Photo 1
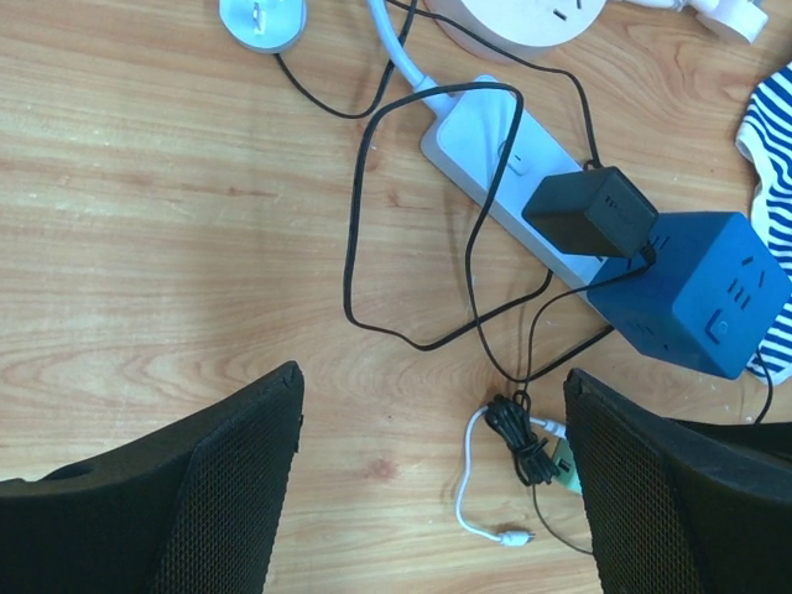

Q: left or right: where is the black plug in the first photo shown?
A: right
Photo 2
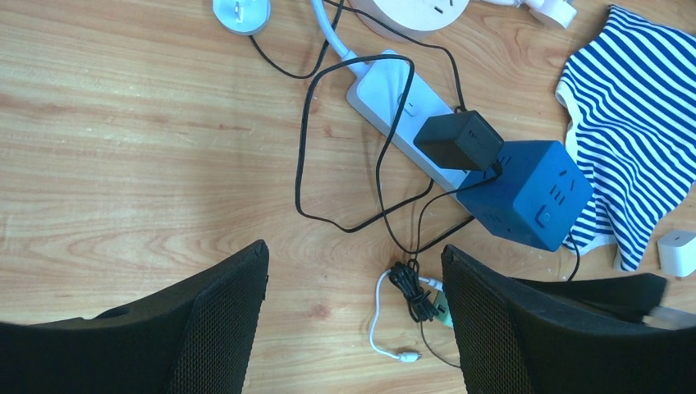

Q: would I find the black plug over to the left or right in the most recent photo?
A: right
